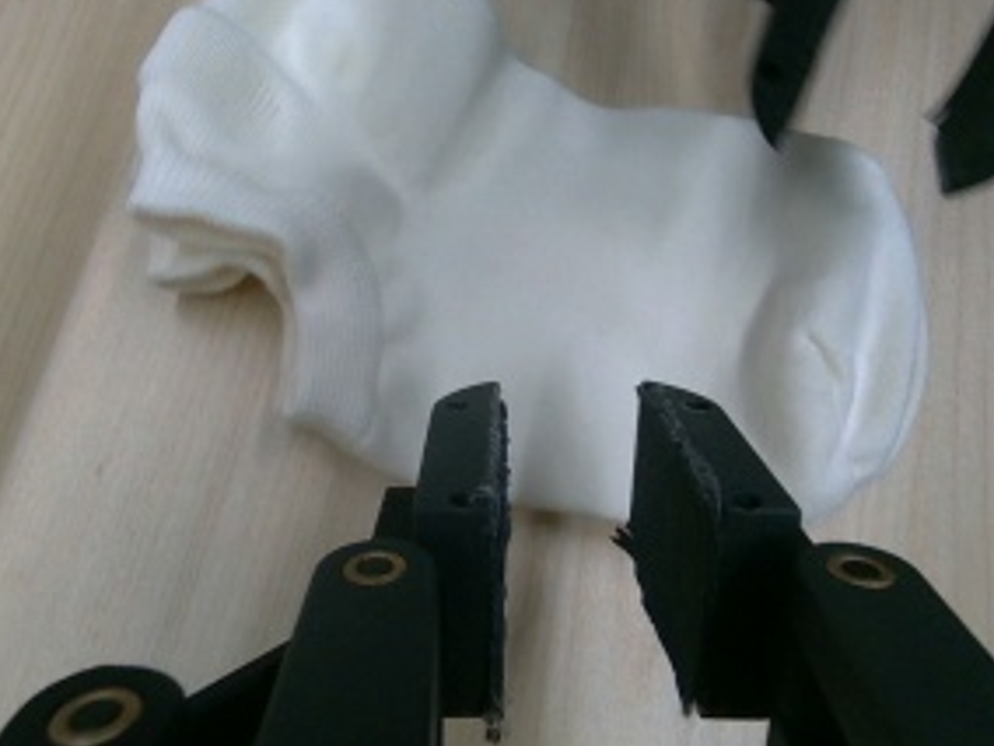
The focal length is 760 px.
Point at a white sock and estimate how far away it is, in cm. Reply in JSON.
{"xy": [526, 239], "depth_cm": 15.4}
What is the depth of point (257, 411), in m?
0.14
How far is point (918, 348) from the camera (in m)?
0.14
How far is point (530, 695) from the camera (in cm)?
13.2
